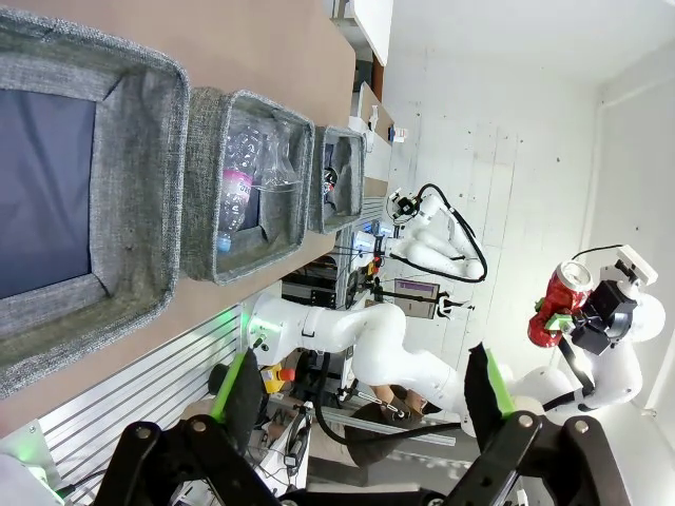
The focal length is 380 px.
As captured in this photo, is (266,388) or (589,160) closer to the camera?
(266,388)

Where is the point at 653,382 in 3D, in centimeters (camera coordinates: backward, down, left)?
(-158.7, 71.2, -180.2)

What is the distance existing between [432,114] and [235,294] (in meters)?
3.283

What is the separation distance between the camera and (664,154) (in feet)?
5.962

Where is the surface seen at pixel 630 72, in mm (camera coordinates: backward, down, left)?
(-2243, -1552, -2410)

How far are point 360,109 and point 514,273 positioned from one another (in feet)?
7.707

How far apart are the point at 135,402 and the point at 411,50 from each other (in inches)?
146.83

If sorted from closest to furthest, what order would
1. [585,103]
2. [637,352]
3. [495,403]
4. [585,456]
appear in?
1. [585,456]
2. [495,403]
3. [637,352]
4. [585,103]

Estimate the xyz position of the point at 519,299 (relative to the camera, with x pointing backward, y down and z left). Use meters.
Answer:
(-3.412, 0.398, -1.726)

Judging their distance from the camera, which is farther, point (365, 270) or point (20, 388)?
point (365, 270)

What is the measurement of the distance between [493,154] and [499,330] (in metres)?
1.696

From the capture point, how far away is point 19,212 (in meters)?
0.223

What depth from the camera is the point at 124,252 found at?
33.5 centimetres

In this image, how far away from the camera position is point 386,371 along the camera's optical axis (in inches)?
33.30

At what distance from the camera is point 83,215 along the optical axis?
0.292m

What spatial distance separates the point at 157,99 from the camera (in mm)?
290

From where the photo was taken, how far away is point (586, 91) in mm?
2942

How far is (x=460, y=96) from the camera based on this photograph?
328.2 centimetres

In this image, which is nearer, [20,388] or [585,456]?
[585,456]

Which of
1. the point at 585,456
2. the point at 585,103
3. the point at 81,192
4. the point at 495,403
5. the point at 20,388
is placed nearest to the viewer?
the point at 585,456

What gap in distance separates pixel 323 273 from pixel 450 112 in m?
2.140

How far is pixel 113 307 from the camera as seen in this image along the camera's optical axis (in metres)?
0.312

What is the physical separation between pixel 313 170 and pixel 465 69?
10.661 ft
